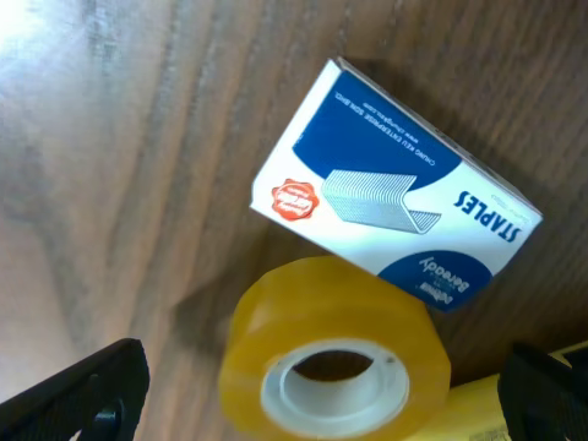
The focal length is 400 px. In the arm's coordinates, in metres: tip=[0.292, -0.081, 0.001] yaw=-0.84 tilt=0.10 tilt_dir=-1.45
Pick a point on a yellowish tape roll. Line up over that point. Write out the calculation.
Yellowish tape roll: pixel (319, 308)
Going straight down, the gripper lands at: (312, 320)
Offset right in the picture ≈ 0.000 m
Offset up in the picture ≈ 0.018 m
Picture right, in the arm's axes = (cos(yaw), sin(yaw)) = (cos(-0.84), sin(-0.84)) = (0.667, -0.745)
Picture up, in the arm's axes = (-sin(yaw), cos(yaw)) = (0.745, 0.667)
Move = offset right · picture right + offset up · picture up = 0.000 · (0.667, -0.745) + 0.018 · (0.745, 0.667) = (0.013, 0.012) m
Goal = tip + move = (0.292, -0.081) + (0.013, 0.012) = (0.305, -0.069) m
Distance to move = √(0.013² + 0.012²) = 0.018 m
Lined up before the move (within 0.02 m)? 0.018 < 0.02, so yes
